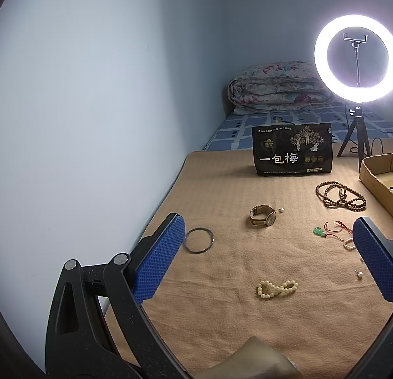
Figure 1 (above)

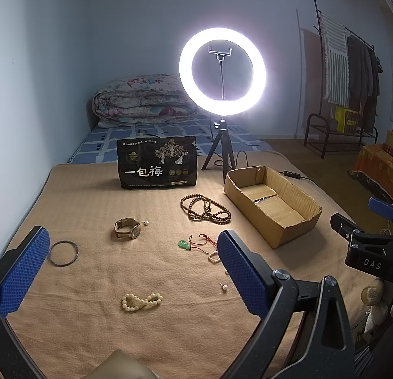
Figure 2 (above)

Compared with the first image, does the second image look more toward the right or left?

Right

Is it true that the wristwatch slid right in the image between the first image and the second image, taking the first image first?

No

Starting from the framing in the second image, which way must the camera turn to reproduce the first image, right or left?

Left

